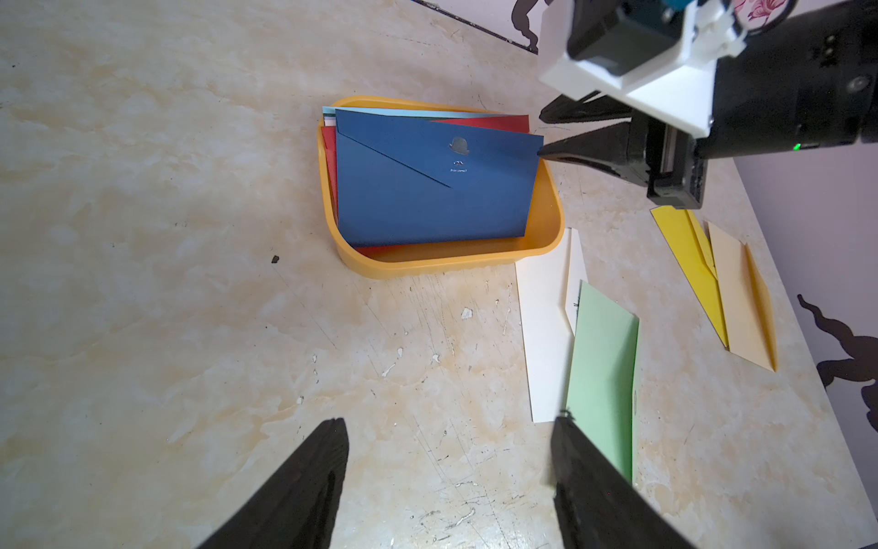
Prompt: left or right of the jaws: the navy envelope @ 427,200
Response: Left.

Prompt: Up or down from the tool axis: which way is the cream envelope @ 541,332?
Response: Down.

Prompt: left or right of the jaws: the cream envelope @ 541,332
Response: Right.

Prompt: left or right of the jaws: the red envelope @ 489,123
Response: Right.

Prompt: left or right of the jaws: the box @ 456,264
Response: Right.

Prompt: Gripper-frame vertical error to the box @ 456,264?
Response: 3.3 cm down.

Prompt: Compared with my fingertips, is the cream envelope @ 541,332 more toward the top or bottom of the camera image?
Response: Top.

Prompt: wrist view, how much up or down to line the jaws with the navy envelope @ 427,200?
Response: 0.6 cm up.

